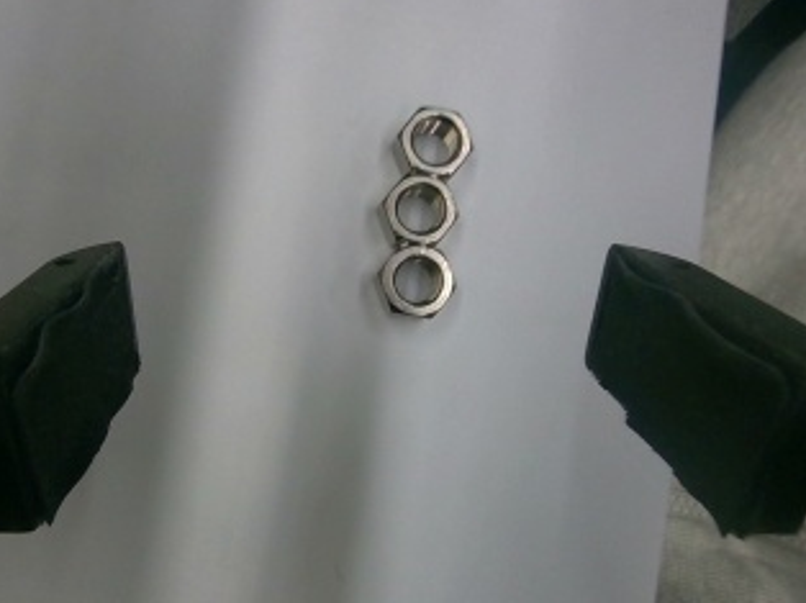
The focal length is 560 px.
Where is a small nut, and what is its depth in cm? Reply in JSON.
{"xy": [437, 121], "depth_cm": 17.3}
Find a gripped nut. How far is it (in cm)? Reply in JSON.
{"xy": [424, 309], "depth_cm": 16.9}
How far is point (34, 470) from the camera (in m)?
0.068
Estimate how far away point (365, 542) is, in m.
0.174
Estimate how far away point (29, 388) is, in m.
0.067
